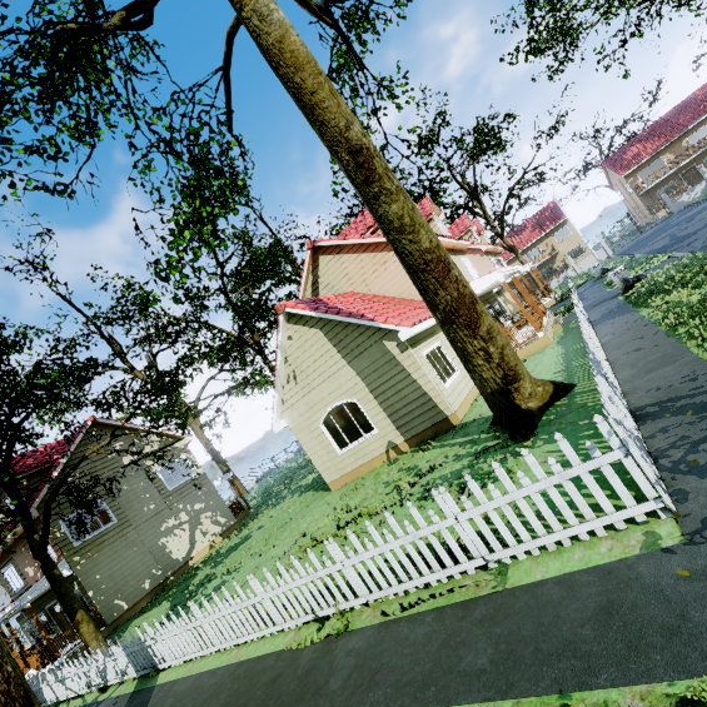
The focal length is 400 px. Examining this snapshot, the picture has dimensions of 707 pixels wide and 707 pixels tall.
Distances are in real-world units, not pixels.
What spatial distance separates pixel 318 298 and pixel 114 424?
14797 mm

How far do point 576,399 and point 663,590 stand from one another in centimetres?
541

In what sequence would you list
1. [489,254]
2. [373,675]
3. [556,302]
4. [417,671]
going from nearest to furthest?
1. [417,671]
2. [373,675]
3. [556,302]
4. [489,254]

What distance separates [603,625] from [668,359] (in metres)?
5.68

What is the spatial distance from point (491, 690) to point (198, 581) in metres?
16.0

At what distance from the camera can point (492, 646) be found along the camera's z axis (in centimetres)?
354

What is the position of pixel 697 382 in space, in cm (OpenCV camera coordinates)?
(494, 42, 552)

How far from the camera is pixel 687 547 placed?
3215mm

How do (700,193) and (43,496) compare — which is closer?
(43,496)

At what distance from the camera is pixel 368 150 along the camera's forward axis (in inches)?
332

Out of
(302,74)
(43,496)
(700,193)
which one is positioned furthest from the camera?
(700,193)

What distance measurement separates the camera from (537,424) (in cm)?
785

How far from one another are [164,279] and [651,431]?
1409 centimetres

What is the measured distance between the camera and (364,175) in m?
8.44

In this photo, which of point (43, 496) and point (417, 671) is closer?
point (417, 671)

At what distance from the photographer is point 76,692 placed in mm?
11227

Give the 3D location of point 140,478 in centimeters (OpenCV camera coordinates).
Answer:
(-1153, 685, 2199)

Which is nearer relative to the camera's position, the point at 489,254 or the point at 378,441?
the point at 378,441

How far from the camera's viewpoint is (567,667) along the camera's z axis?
9.51ft

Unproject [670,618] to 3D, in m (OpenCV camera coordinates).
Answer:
(2.32, 1.95, 2.75)

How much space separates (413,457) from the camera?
11786mm

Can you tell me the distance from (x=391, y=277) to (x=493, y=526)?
529 inches

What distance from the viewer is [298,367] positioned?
14.7 meters
